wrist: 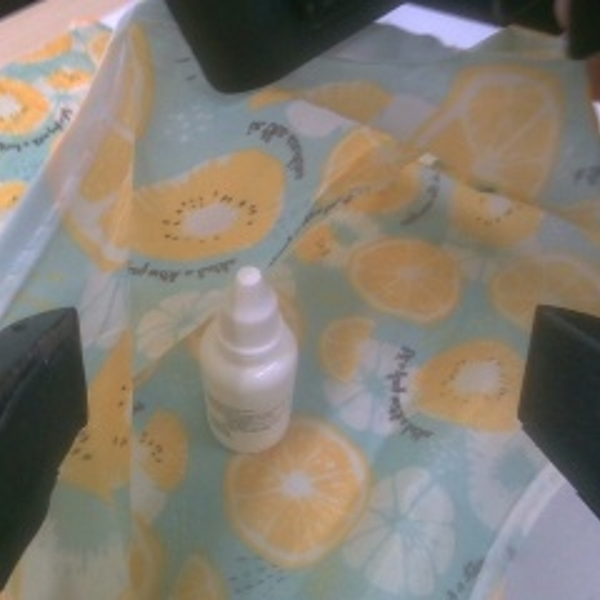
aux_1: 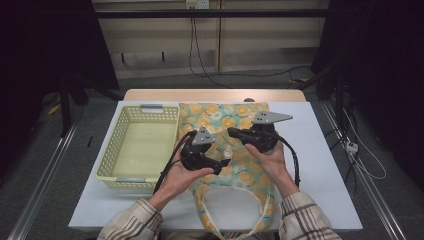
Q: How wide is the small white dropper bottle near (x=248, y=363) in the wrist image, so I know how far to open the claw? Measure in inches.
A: approx. 1.1 in
